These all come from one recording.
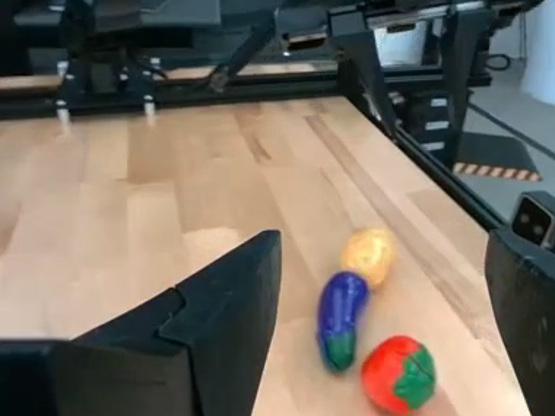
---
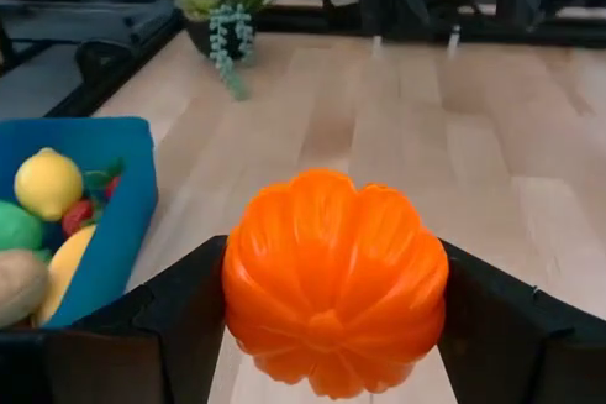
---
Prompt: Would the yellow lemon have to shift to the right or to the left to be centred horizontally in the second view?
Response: Right.

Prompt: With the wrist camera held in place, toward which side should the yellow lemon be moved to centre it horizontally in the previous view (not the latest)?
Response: Left.

